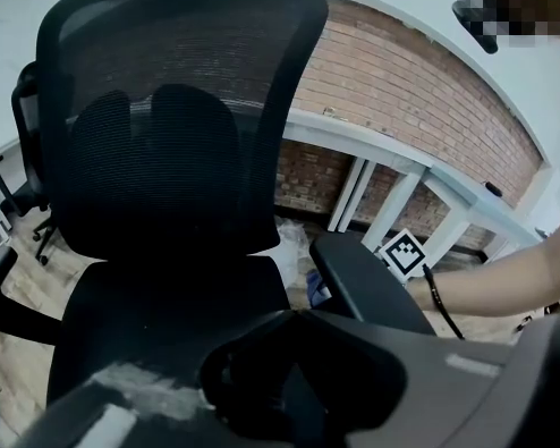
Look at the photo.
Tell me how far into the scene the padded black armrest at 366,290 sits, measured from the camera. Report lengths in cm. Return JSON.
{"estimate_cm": 15.5}
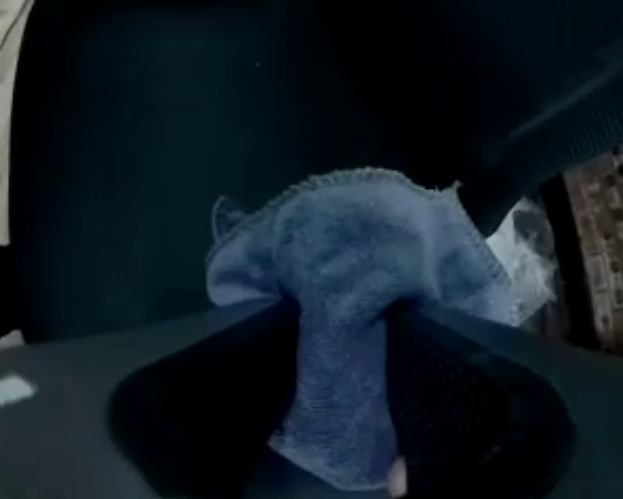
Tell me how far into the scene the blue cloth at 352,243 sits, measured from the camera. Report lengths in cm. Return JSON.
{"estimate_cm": 10.6}
